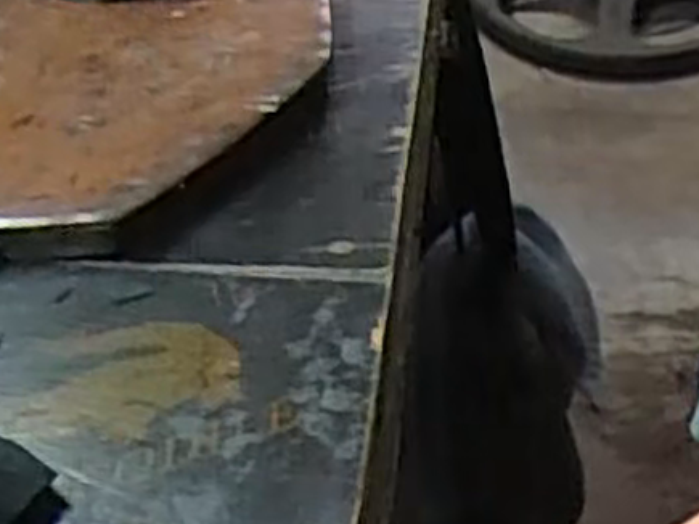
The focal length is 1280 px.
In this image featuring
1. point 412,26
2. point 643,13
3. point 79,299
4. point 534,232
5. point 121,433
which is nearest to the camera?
point 121,433

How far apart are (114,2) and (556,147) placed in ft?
3.752

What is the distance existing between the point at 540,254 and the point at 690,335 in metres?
0.419

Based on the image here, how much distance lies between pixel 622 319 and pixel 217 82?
38.73 inches

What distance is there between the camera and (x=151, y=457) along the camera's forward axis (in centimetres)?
43.0

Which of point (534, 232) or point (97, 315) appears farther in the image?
point (534, 232)

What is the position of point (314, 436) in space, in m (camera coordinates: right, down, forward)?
(-0.012, 0.059, 0.431)

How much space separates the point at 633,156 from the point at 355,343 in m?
1.271

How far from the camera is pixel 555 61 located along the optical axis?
1.803 metres

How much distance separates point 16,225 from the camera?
498 mm

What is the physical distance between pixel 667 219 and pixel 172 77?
1.130 metres

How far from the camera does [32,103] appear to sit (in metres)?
0.552

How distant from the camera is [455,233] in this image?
1.048m

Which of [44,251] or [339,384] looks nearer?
[339,384]

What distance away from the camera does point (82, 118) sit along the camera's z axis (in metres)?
0.542

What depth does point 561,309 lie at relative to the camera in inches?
42.80

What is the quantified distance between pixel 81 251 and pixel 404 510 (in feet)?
2.050

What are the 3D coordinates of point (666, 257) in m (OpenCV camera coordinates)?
(0.377, -0.005, 1.534)

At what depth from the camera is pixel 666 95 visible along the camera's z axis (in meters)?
1.743

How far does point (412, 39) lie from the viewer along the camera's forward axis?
1.972 feet

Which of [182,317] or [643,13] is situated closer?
[182,317]

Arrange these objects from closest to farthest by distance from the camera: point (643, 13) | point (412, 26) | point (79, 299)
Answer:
point (79, 299)
point (412, 26)
point (643, 13)

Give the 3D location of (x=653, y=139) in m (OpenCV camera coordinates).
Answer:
(0.396, -0.160, 1.682)
